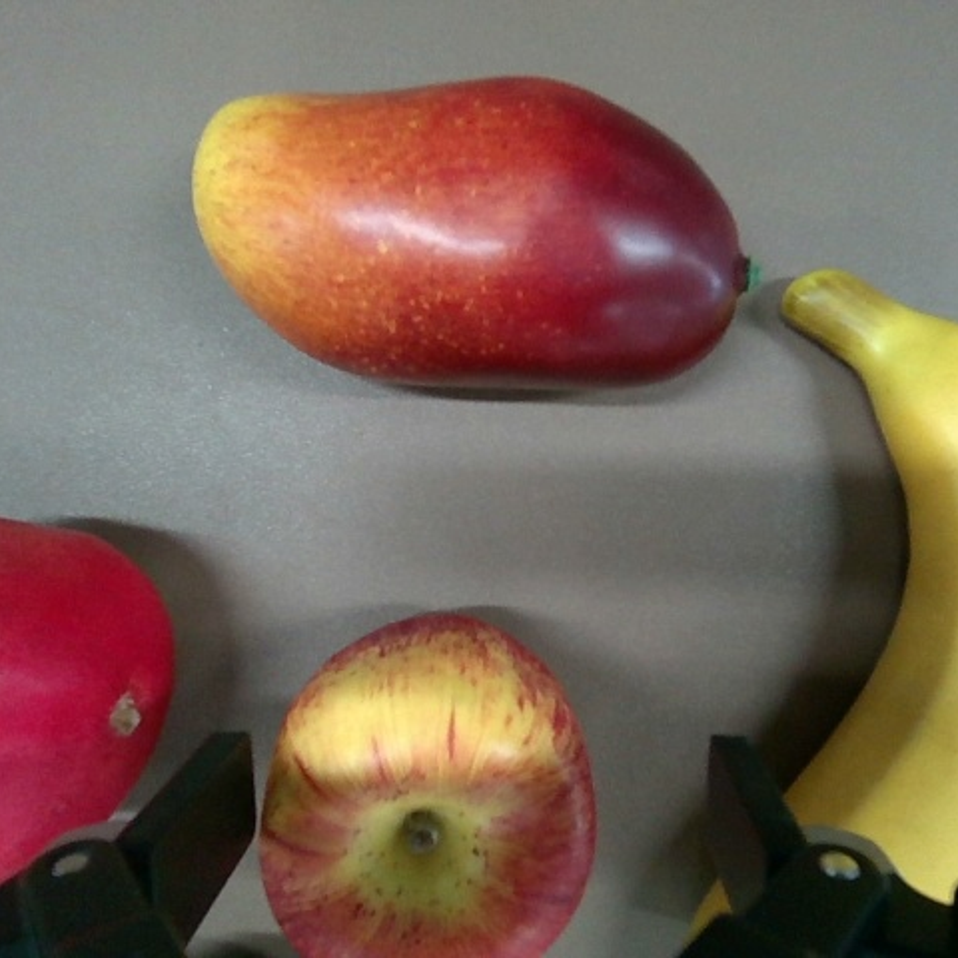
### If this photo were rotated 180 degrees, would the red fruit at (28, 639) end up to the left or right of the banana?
Right

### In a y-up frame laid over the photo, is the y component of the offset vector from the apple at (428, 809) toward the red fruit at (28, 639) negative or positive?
Positive

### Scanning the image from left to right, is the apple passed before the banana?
Yes

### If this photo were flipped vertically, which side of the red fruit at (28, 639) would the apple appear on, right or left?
Right

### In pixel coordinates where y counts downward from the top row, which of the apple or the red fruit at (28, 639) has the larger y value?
The apple

